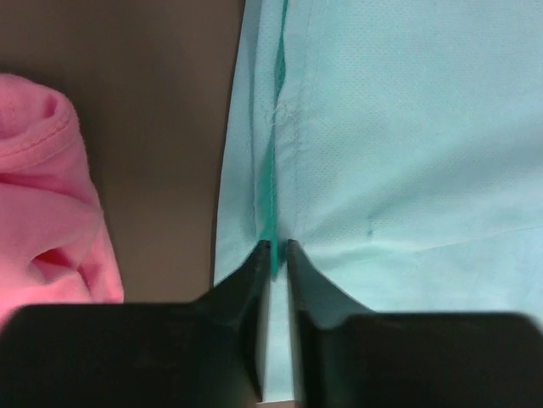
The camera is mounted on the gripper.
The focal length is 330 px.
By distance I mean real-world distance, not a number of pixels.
Point [120, 233] and point [476, 293] sit about 23 cm from each other.
Point [272, 134] has a depth from the camera of 14 cm.
The camera sees point [237, 247] at a depth of 18 cm.
